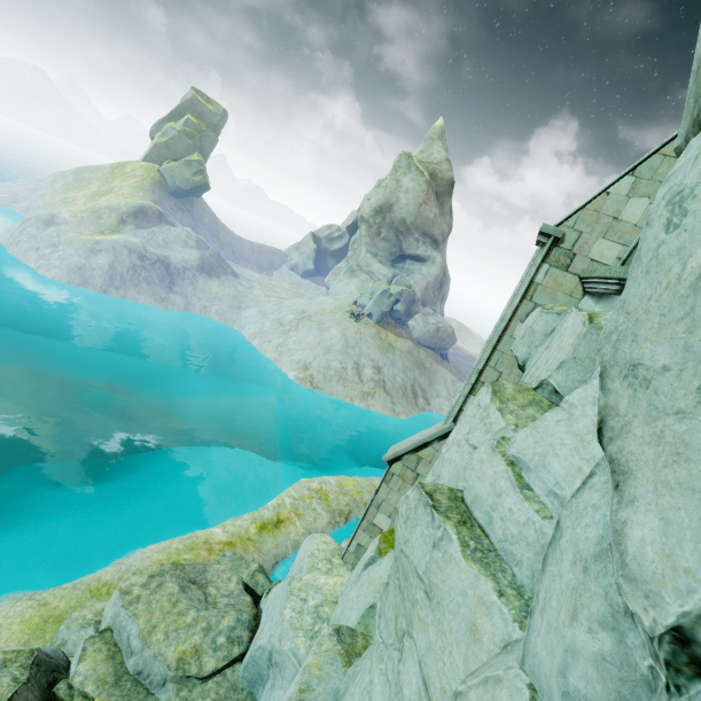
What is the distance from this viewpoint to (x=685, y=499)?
81 centimetres

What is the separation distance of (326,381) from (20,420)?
77.1ft

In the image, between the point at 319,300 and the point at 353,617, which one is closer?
the point at 353,617

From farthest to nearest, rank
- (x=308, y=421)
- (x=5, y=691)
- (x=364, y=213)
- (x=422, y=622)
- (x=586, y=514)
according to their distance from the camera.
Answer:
(x=364, y=213) > (x=308, y=421) > (x=5, y=691) > (x=422, y=622) > (x=586, y=514)

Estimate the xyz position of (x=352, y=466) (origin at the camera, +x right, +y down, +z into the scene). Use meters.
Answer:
(0.16, 8.96, 28.30)

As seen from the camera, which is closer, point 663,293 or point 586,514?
point 663,293

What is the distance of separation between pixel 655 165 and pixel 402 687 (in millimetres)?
9068

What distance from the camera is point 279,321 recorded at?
40.8 meters

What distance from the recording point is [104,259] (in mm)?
36895

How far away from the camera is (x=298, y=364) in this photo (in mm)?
36384

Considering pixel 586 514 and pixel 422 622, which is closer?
pixel 586 514

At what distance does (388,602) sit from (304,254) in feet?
220

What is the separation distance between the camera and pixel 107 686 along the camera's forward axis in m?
7.21

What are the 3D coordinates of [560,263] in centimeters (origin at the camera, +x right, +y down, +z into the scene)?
(439, -182, 777)

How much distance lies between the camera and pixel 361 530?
33.9 feet

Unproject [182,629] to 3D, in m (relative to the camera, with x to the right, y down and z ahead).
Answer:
(-3.76, 6.25, 8.11)

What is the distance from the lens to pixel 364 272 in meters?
48.3

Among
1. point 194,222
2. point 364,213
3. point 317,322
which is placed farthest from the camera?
point 194,222

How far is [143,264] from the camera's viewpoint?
39.1 m

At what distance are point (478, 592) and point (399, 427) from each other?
34749 mm

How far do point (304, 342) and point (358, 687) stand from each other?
1355 inches

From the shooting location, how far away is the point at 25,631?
1033 centimetres

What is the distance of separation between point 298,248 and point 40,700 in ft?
218
